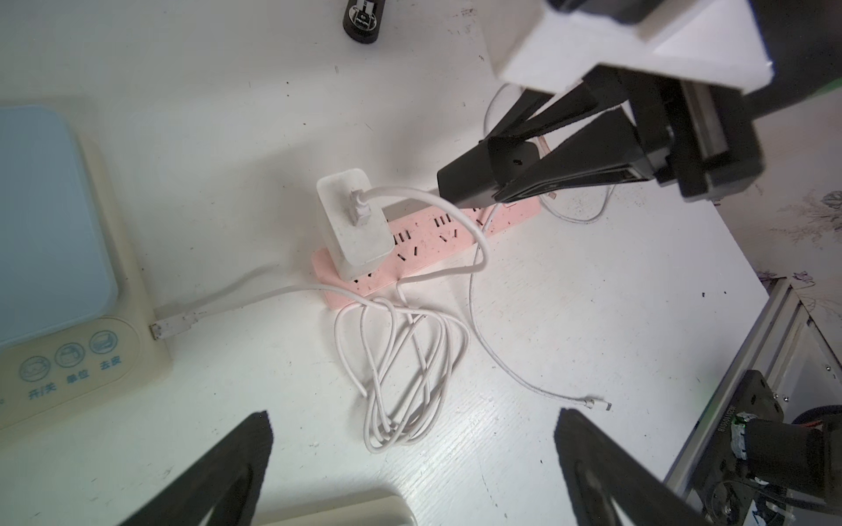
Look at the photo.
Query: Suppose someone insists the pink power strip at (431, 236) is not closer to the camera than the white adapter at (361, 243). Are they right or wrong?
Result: Right
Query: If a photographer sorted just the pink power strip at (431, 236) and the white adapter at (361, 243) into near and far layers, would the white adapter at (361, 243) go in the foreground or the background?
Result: The foreground
